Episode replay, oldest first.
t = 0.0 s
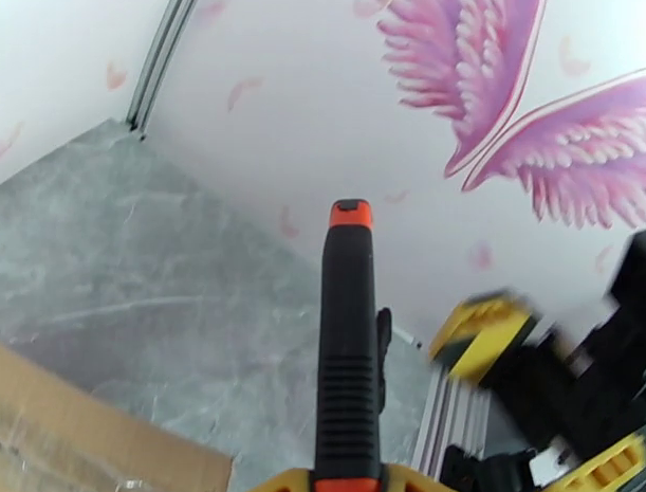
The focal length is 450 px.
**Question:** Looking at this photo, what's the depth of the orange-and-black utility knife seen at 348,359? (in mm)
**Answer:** Approximately 106 mm.

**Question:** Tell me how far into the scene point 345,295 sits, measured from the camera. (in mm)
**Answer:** Approximately 123 mm.

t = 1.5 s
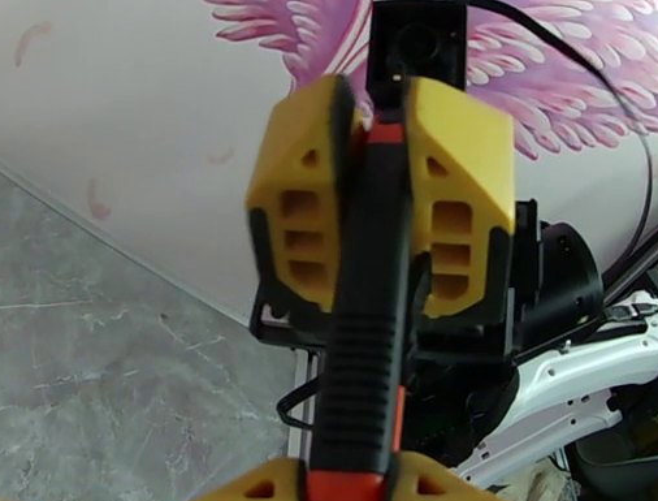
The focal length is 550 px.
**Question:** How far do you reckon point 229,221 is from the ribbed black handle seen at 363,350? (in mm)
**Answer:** Approximately 633 mm.

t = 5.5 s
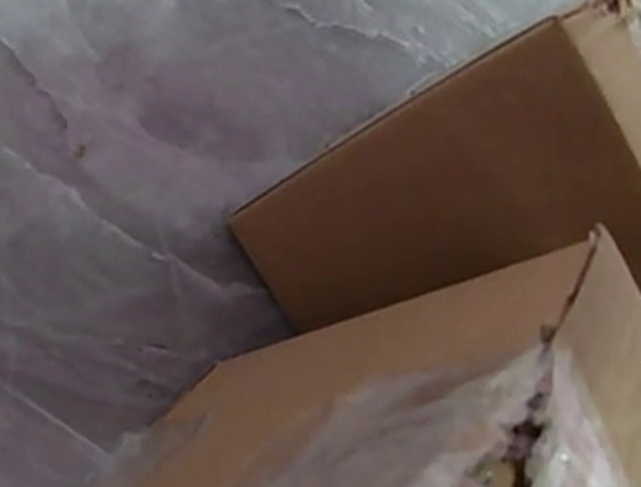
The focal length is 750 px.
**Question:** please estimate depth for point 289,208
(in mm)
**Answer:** Approximately 259 mm.

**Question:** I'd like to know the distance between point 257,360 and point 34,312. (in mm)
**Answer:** Approximately 75 mm.

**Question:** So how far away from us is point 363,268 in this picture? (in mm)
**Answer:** Approximately 244 mm.

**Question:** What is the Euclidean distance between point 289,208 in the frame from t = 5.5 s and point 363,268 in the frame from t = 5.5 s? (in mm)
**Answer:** Approximately 35 mm.

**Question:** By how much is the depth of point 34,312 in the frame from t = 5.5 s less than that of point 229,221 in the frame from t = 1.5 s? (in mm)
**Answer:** 481 mm.

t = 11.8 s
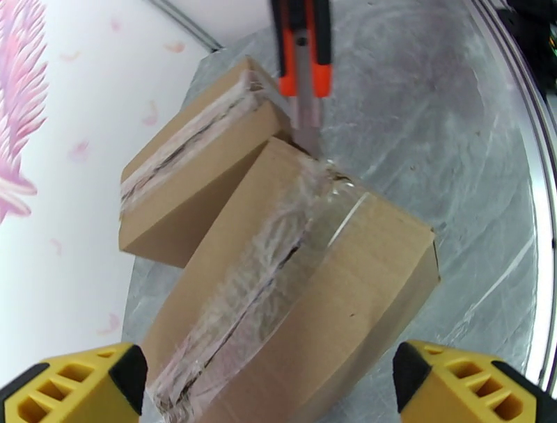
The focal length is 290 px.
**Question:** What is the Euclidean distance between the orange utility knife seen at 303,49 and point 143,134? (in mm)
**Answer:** Approximately 578 mm.

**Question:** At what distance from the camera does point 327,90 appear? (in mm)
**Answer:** Approximately 150 mm.

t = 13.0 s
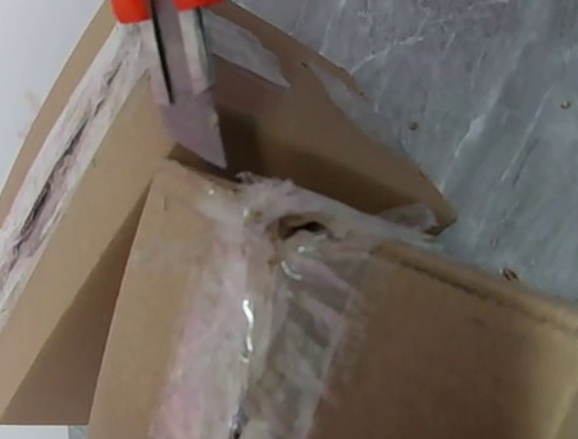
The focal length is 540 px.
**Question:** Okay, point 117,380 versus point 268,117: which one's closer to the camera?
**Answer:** Point 117,380.

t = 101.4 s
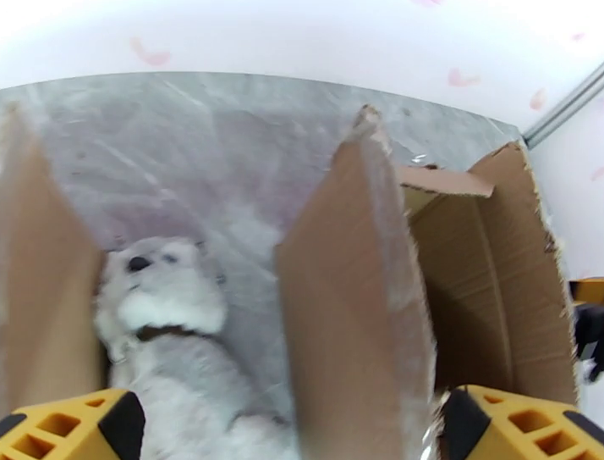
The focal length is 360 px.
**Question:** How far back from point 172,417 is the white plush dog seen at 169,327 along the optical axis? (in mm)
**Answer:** Approximately 60 mm.

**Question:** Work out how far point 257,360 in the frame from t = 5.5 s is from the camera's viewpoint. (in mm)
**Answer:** Approximately 232 mm.

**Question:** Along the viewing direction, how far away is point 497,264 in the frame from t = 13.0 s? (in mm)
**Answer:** Approximately 247 mm.

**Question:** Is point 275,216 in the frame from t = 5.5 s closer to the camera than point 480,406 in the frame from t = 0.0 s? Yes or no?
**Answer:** Yes.

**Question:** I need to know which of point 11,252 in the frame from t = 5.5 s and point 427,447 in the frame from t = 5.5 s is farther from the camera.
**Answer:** Point 11,252 in the frame from t = 5.5 s.

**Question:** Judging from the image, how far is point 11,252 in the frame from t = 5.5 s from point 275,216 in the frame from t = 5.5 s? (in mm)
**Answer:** Approximately 92 mm.

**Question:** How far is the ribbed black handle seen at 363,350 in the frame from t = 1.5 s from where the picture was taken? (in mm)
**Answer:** Approximately 98 mm.

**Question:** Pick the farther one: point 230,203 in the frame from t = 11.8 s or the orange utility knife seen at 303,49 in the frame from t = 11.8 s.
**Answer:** Point 230,203 in the frame from t = 11.8 s.

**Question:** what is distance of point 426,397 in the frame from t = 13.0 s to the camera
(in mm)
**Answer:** Approximately 90 mm.

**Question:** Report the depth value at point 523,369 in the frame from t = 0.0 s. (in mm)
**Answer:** Approximately 246 mm.

